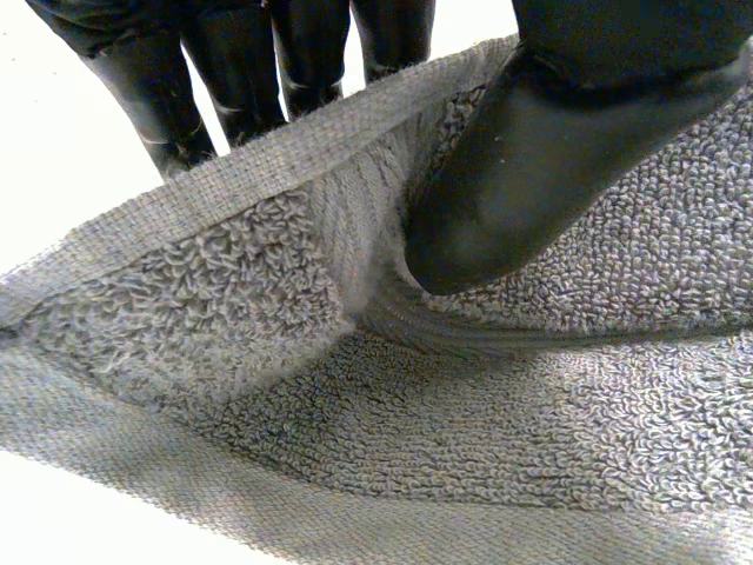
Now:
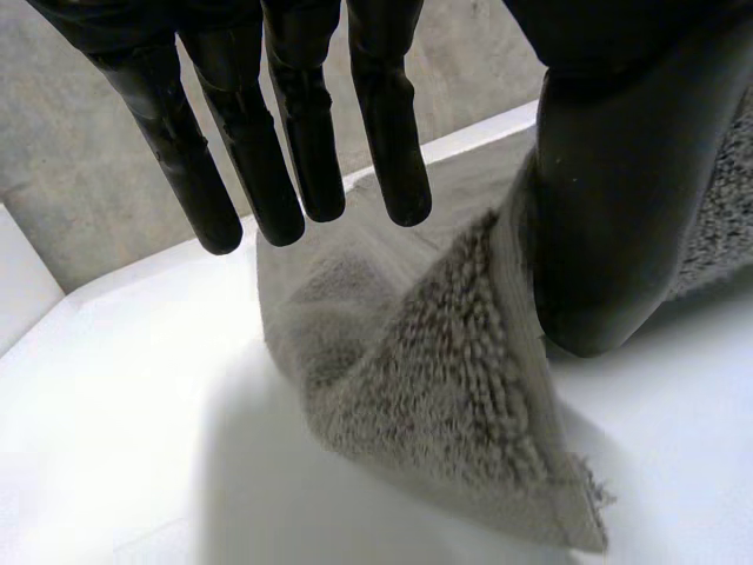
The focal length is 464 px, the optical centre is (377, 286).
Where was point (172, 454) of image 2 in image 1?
out of view
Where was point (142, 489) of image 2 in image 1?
out of view
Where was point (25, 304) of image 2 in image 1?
out of view
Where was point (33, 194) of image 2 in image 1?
out of view
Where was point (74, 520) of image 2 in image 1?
out of view
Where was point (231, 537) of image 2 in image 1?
out of view
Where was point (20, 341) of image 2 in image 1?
out of view
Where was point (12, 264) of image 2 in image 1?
out of view
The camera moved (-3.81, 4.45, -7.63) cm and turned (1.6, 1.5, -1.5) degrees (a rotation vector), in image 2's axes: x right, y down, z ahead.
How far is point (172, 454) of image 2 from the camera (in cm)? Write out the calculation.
Same point in image 1: out of view, so can't triangulate
Depth by eye ≈ 25.5 cm
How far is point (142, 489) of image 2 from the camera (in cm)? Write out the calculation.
Same point in image 1: out of view, so can't triangulate
Depth by eye ≈ 23.9 cm
